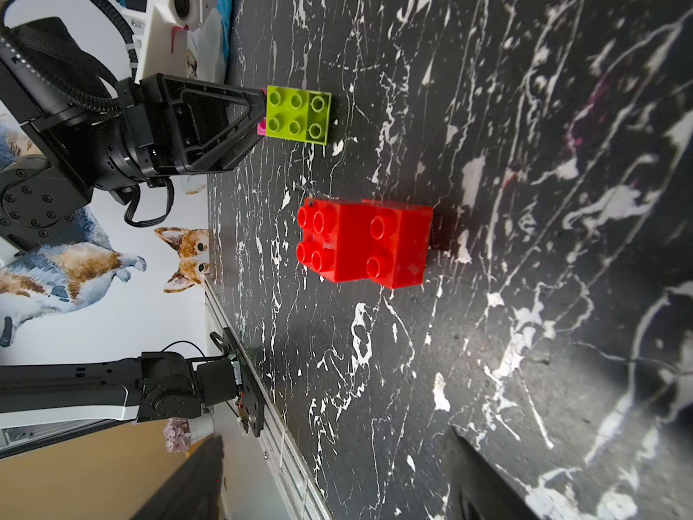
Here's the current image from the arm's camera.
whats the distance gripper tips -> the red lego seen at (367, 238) 0.078 m
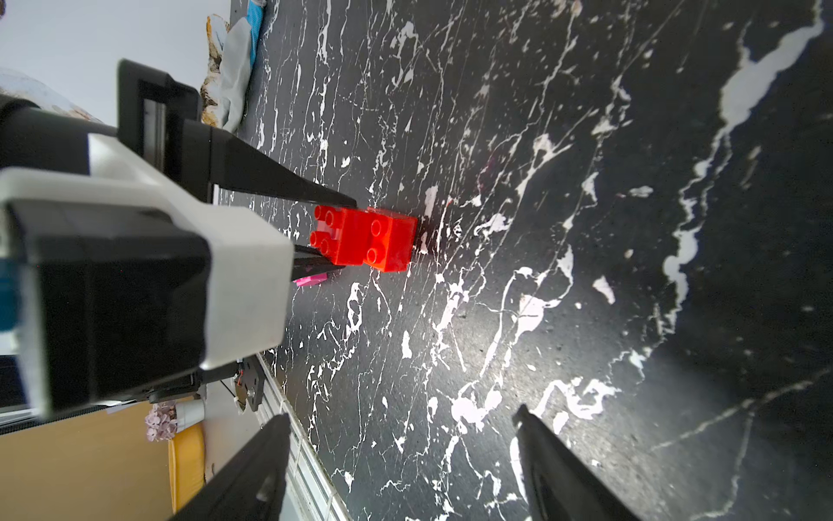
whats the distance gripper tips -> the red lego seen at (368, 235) 0.105 m
